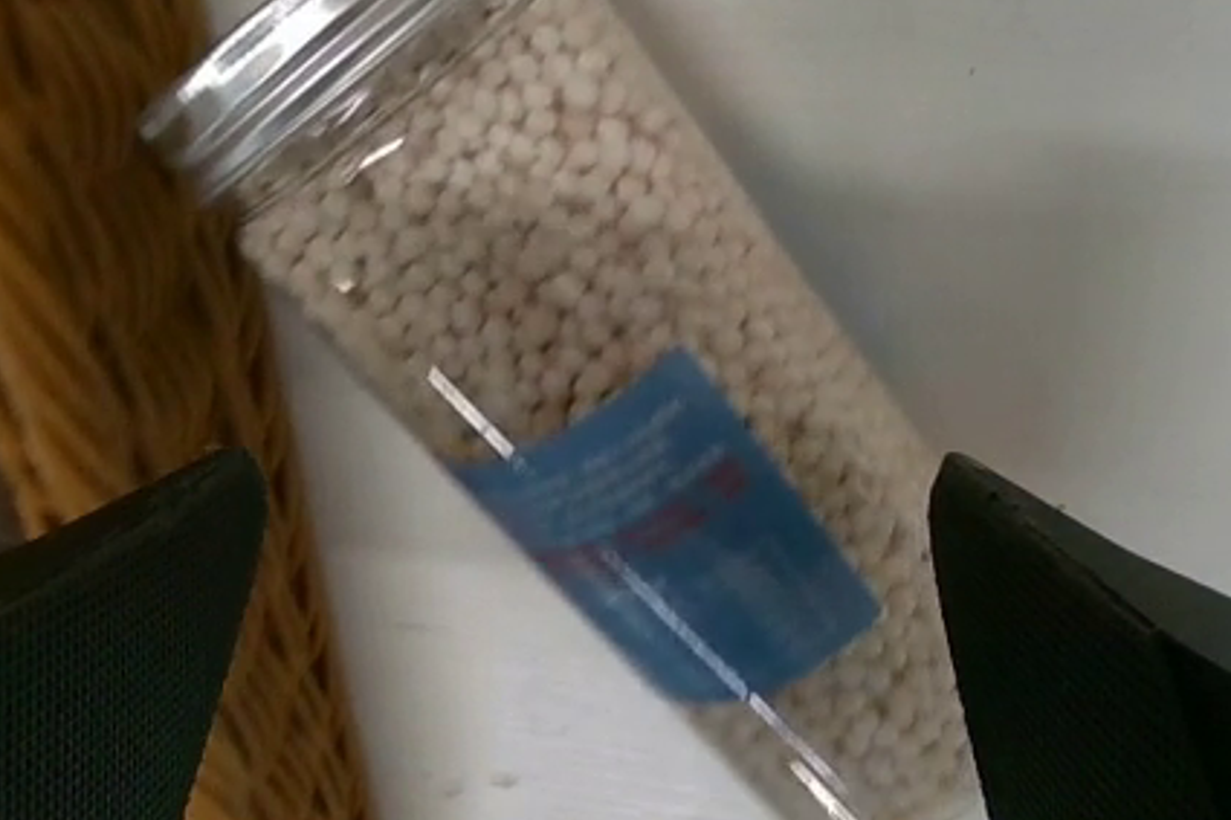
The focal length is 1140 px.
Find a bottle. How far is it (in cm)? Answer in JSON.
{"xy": [456, 157], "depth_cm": 13.5}
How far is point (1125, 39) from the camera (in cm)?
16.1
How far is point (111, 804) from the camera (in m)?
0.107
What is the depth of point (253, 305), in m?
0.204
